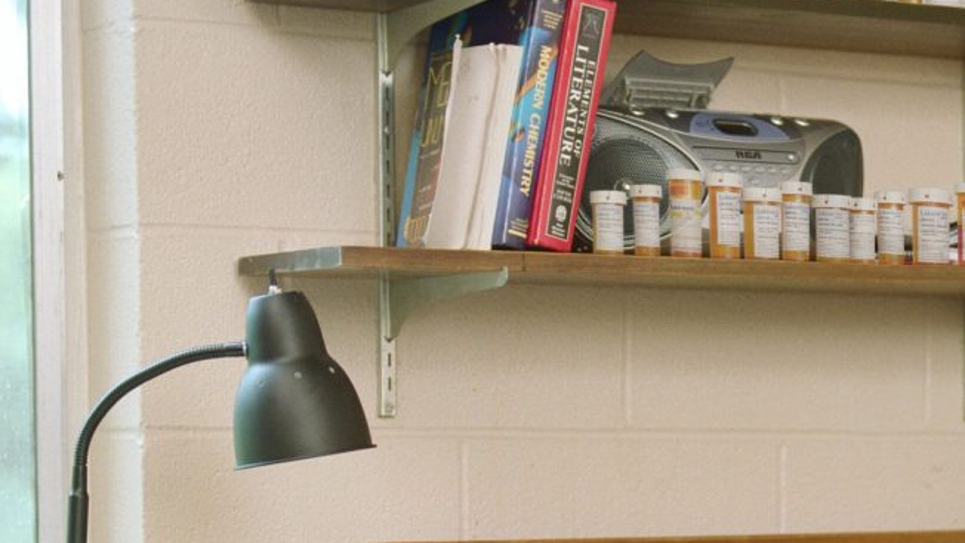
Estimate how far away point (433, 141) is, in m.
4.167
